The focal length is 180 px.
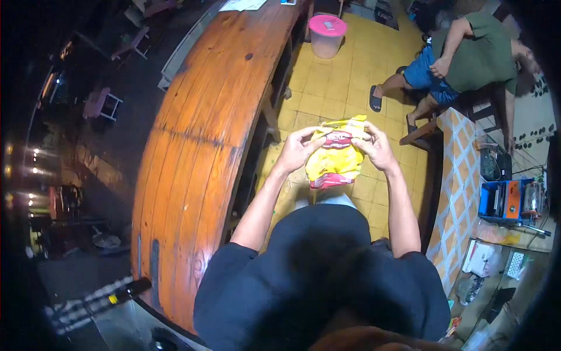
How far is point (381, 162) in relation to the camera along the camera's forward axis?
36.2cm

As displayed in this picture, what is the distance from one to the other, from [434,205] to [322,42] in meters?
1.826

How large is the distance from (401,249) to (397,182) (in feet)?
0.535

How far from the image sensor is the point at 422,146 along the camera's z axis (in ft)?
4.119

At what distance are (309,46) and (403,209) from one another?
5.894 feet

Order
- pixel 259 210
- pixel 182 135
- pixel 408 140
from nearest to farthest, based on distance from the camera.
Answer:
1. pixel 259 210
2. pixel 182 135
3. pixel 408 140

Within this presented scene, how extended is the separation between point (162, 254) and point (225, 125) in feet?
2.117

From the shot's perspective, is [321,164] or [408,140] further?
[408,140]

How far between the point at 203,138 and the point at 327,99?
47.36 inches

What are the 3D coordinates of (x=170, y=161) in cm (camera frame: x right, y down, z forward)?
(-51.6, -6.6, 68.3)

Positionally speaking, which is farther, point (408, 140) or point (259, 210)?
point (408, 140)

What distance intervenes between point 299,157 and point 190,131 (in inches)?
22.18

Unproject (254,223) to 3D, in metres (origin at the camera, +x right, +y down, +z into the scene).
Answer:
(-0.073, 0.107, 0.397)

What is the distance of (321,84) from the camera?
149.6 cm

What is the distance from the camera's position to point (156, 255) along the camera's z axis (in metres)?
0.622

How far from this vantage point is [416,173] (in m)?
1.335

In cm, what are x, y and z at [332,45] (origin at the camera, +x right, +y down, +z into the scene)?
(46.9, -134.2, 144.4)

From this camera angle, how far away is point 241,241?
0.387 metres

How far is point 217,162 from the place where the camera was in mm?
675

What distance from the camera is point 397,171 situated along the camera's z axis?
34.9 centimetres

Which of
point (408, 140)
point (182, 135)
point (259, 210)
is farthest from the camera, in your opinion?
point (408, 140)

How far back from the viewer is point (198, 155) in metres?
0.678
